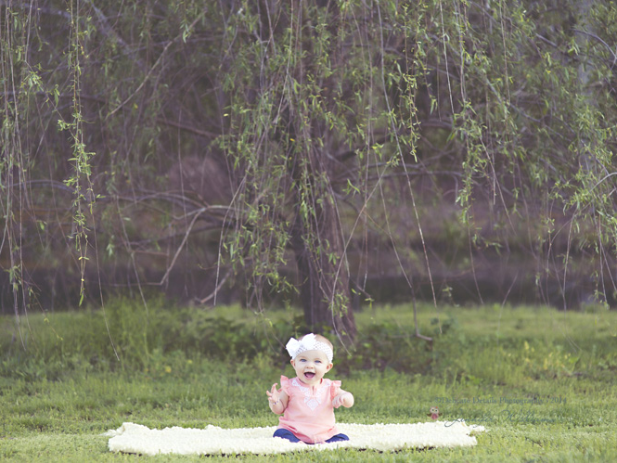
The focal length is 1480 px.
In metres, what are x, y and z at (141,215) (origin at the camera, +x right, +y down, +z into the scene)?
(-1.52, -0.14, 13.45)

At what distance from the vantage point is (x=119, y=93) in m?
11.4

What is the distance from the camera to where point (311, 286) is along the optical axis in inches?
500

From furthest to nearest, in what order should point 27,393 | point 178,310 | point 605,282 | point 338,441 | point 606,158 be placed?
point 605,282, point 178,310, point 27,393, point 606,158, point 338,441

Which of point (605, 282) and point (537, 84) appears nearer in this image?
point (537, 84)

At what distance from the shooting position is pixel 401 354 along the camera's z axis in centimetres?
1277

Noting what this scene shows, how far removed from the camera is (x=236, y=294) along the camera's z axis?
1688cm

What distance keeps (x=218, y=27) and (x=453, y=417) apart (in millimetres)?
4265

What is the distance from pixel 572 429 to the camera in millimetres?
8039

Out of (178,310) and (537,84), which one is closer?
(537,84)

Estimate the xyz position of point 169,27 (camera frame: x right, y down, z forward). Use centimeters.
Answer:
(-107, -157, 1134)

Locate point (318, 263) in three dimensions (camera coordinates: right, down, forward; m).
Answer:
(0.08, 0.26, 11.84)

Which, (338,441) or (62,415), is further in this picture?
(62,415)

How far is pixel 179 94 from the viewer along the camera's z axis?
12.4 metres

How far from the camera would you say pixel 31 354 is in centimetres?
1237

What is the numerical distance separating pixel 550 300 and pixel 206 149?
6.13m

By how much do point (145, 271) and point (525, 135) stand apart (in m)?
6.24

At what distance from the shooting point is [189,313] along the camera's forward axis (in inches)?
543

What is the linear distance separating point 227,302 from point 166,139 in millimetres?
3518

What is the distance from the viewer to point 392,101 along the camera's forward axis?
39.0 feet

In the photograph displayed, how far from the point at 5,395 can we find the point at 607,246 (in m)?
4.94

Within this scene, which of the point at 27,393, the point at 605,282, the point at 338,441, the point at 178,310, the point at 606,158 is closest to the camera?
the point at 338,441

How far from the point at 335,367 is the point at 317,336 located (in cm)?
461
